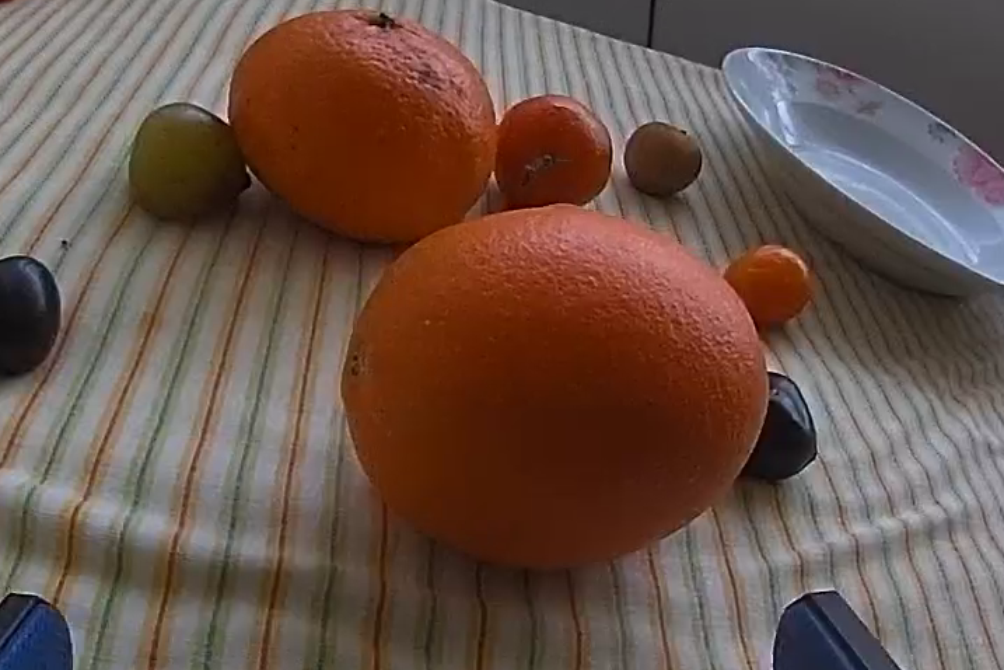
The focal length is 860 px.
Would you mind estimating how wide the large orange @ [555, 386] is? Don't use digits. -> Seventy-one millimetres
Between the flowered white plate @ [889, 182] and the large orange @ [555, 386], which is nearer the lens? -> The large orange
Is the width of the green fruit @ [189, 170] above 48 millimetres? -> Nope
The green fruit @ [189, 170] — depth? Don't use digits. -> Two hundred twelve millimetres
